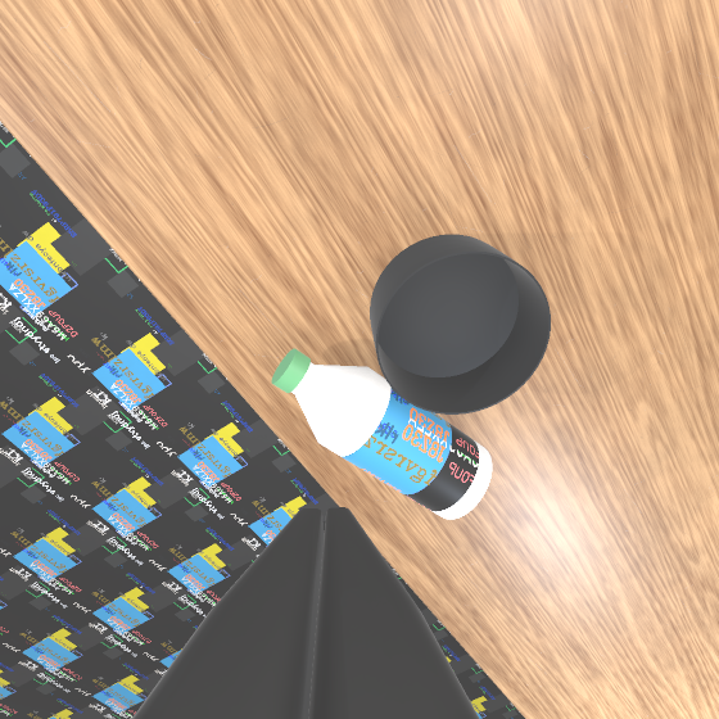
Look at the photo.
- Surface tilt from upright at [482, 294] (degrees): 90
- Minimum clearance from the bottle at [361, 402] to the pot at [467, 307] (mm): 5
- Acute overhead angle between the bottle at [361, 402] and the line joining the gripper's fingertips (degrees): 40
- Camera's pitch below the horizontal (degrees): 64
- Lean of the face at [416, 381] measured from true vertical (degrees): 2
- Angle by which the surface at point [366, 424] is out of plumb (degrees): 71
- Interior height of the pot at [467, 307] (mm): 52
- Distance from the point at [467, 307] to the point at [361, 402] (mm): 112
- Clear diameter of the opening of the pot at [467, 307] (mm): 115
